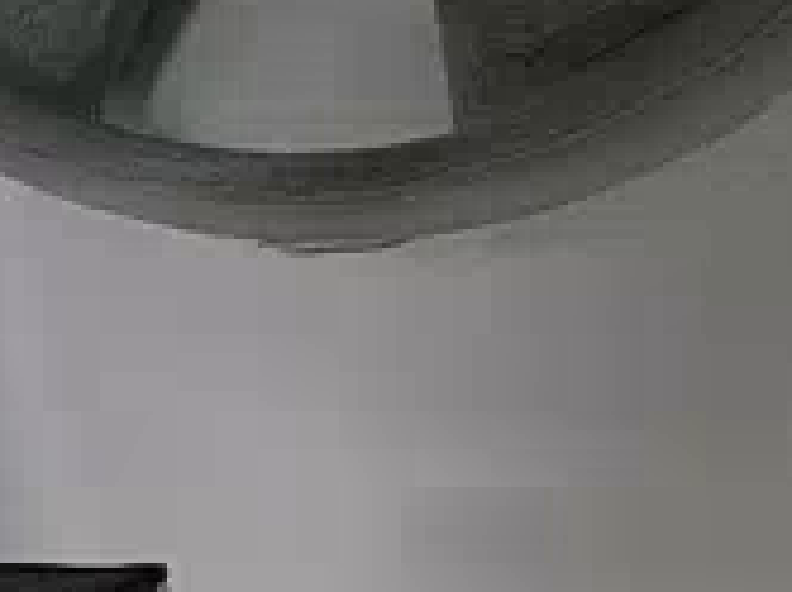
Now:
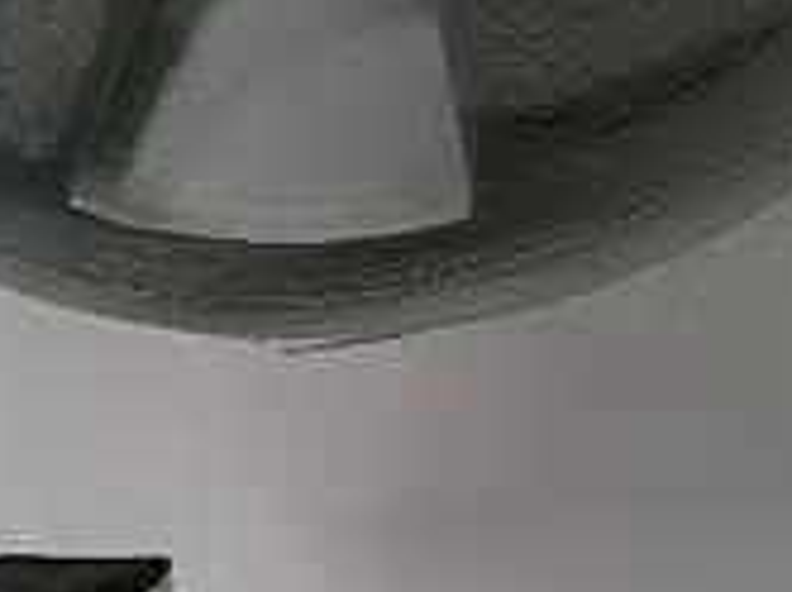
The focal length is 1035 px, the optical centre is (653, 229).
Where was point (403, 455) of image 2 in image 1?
[388, 363]
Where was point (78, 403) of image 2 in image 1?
[98, 309]
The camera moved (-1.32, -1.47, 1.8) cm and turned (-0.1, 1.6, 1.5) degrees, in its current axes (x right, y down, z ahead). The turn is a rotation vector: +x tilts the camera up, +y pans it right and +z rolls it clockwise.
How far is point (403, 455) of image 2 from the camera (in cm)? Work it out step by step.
Match in image 1: (388, 363)
Lens distortion: small
With the camera's turn undone = (388, 363) rotated by (0.1, -1.6, -1.5) degrees = (361, 369)
Shift in y = 369 - 455 = -86 px
Pixels from centre = 369 - 229 = 140 px
Depth = (focal length × move down - pixels from centre × move ahead) / shift = (1035 × (-1.47) - 140 × 1.8) / (-86) = (-1521.45 - 252) / (-86) = -1773.45 / (-86) = 20.6 cm
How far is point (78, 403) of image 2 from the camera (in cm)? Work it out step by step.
Match in image 1: (98, 309)
Lens distortion: small
With the camera's turn undone = (98, 309) rotated by (0.1, -1.6, -1.5) degrees = (63, 324)
Shift in y = 324 - 403 = -79 px
Pixels from centre = 324 - 229 = 95 px
Depth = (focal length × move down - pixels from centre × move ahead) / shift = (1035 × (-1.47) - 95 × 1.8) / (-79) = (-1521.45 - 171) / (-79) = -1692.45 / (-79) = 21.4 cm
